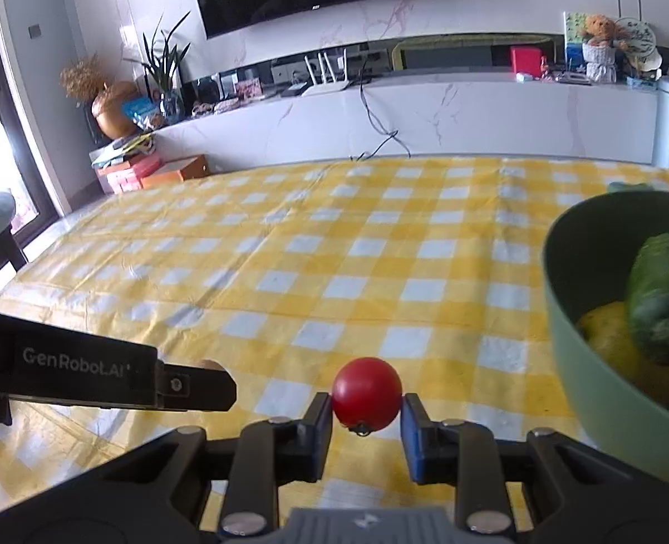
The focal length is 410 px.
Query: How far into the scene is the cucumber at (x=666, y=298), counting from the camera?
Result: roughly 9.8 cm
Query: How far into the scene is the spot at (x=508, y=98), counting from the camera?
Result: roughly 145.0 cm
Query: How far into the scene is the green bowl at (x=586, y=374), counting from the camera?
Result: roughly 13.6 cm
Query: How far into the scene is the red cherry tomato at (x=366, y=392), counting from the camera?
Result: roughly 13.9 cm
